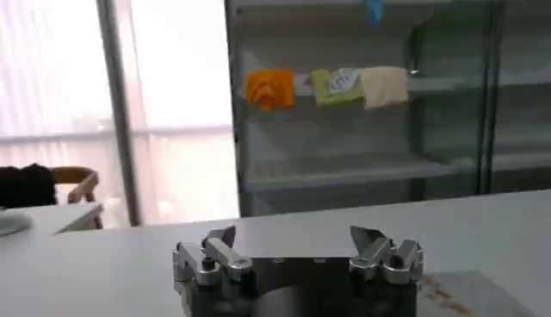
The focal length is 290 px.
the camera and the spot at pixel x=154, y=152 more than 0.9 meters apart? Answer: yes
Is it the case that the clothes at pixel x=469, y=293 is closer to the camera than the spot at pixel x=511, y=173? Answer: yes
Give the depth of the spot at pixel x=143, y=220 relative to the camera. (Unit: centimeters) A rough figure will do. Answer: 174 centimeters
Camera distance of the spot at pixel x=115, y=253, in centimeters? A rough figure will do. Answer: 46 centimeters
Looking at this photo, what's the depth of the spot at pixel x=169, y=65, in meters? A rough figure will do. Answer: 1.60 meters
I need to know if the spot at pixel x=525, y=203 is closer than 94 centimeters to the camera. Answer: yes
